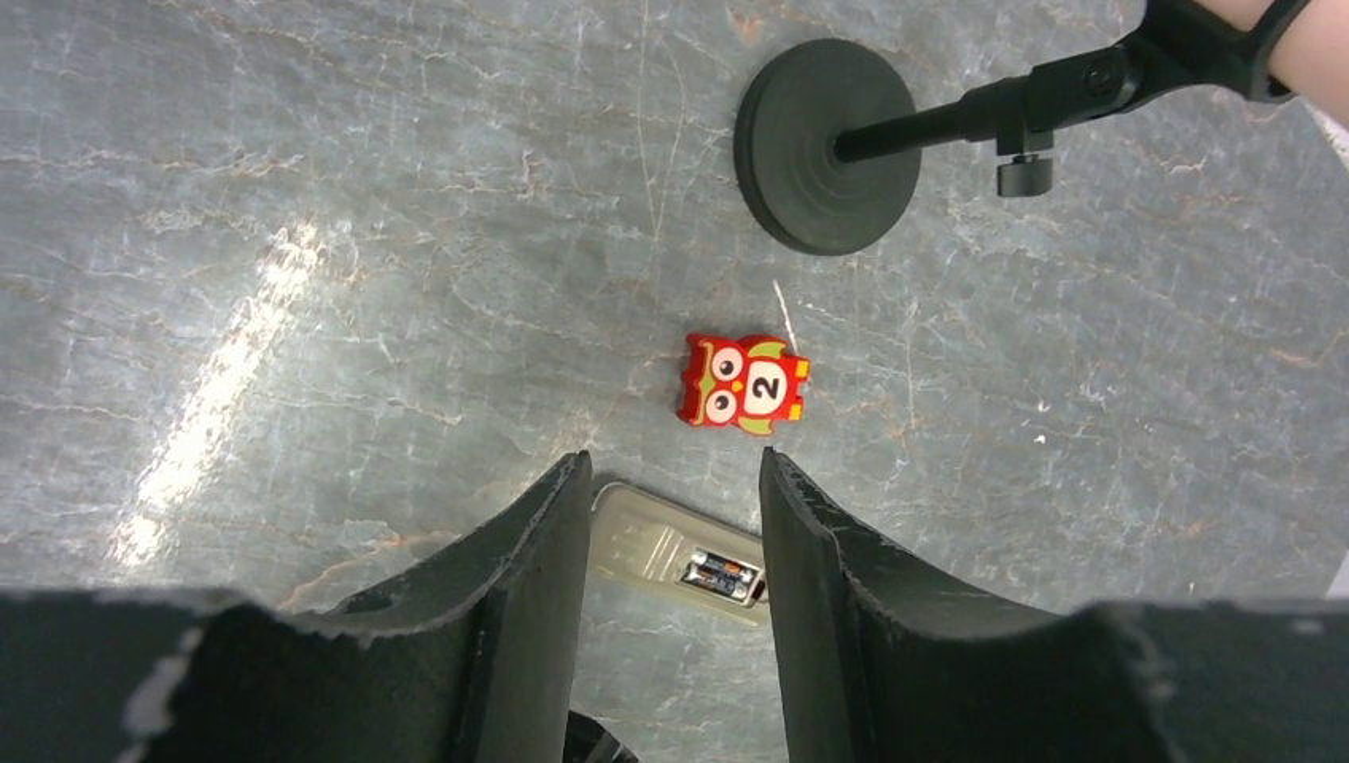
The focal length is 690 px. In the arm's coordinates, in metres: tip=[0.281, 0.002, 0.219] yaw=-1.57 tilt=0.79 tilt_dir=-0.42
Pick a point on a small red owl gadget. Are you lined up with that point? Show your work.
Small red owl gadget: pixel (742, 374)
Where the gripper would land if lowered vertically: (515, 358)
Offset right in the picture ~ 0.117 m
Offset up in the picture ~ -0.012 m
Picture right, in the arm's axes = (cos(yaw), sin(yaw)) = (cos(-1.57), sin(-1.57)) = (0.001, -1.000)
Picture up, in the arm's axes = (-sin(yaw), cos(yaw)) = (1.000, 0.001)
Move = offset right * picture right + offset up * picture up = 0.117 * (0.001, -1.000) + (-0.012) * (1.000, 0.001) = (-0.012, -0.117) m
Goal = tip + move = (0.281, 0.002) + (-0.012, -0.117) = (0.269, -0.115) m
Distance to move = sqrt((-0.012)**2 + (-0.117)**2) = 0.118 m
Lined up (within 0.02 m)? 0.118 >= 0.02, so no
